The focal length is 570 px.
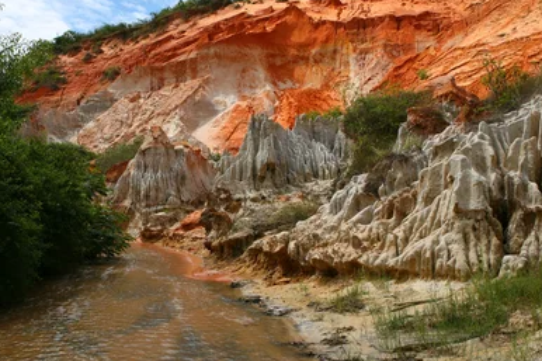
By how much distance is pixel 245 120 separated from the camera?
49.2 metres

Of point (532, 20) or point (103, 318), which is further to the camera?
point (532, 20)

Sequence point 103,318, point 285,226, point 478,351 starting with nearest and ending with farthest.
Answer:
point 478,351 < point 103,318 < point 285,226

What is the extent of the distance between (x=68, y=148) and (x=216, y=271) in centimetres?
735

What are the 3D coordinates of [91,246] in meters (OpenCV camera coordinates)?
(-6.40, 2.35, 20.02)

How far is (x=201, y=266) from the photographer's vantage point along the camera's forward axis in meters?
20.3

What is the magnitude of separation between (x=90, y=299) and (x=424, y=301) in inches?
269

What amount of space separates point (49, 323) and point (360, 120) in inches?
841

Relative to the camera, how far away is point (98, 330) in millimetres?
8664

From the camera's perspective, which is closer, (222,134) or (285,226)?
(285,226)

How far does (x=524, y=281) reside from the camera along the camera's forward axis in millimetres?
7298

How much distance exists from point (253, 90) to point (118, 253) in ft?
105

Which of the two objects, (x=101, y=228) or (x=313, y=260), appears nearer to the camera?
(x=313, y=260)

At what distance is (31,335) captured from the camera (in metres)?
8.31

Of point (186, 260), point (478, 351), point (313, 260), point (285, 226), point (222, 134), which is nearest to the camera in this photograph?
point (478, 351)

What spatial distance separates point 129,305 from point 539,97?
946cm

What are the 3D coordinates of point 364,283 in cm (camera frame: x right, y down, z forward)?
(171, 188, 1061)

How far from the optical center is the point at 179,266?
20.0 m

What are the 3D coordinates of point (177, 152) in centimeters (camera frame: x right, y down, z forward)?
(-634, -190, 3812)

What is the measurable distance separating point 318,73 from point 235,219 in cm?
3207

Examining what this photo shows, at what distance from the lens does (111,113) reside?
55.2 m

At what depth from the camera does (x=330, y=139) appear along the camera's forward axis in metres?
33.5

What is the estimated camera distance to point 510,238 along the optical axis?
9.00 metres
